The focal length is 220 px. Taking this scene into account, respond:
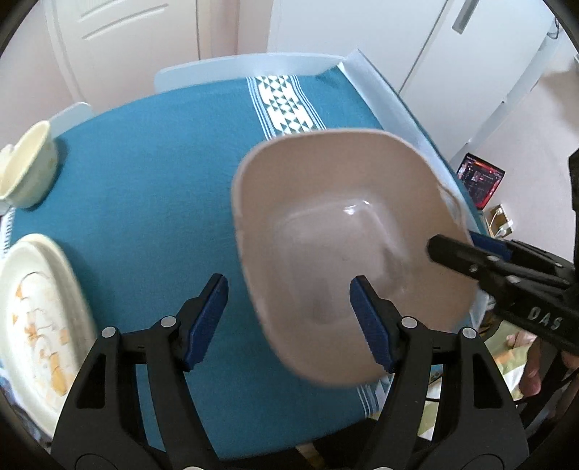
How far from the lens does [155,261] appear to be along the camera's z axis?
16.0 centimetres

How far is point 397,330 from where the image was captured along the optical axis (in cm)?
7.0

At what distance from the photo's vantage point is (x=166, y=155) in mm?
207

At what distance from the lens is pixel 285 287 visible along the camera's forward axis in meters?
0.16

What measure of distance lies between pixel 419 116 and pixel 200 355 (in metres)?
0.70

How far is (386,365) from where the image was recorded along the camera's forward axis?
6.2cm

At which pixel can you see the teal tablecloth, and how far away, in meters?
[151, 173], 0.194 meters

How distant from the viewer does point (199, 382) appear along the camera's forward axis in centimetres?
12.7

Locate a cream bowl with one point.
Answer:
[29,173]

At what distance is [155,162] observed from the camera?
0.658ft

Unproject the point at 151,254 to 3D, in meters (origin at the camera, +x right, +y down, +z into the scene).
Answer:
(-0.115, 0.022, 0.162)

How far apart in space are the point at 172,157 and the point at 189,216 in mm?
78

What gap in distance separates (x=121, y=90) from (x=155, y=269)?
1.26m

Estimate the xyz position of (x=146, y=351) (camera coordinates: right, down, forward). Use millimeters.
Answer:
(-48, 42, 56)

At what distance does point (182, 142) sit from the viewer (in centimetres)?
21.8

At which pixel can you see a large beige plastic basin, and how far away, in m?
(336, 231), 0.180 m

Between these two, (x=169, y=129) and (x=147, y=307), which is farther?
(x=169, y=129)

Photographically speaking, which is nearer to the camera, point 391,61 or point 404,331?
point 404,331

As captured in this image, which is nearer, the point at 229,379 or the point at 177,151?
the point at 229,379

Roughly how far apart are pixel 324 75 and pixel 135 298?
1.177ft
